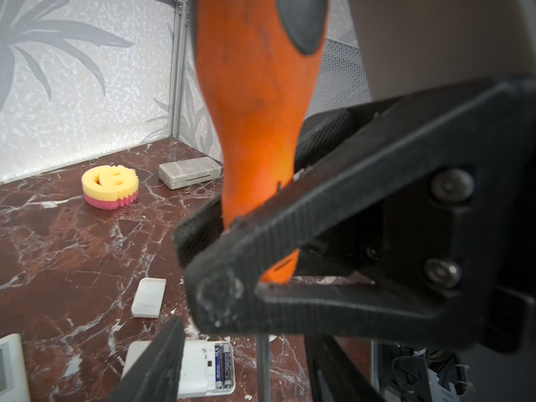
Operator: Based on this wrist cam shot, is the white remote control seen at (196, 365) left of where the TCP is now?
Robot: yes
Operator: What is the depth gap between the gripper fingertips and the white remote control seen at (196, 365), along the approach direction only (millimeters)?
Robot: 99 millimeters
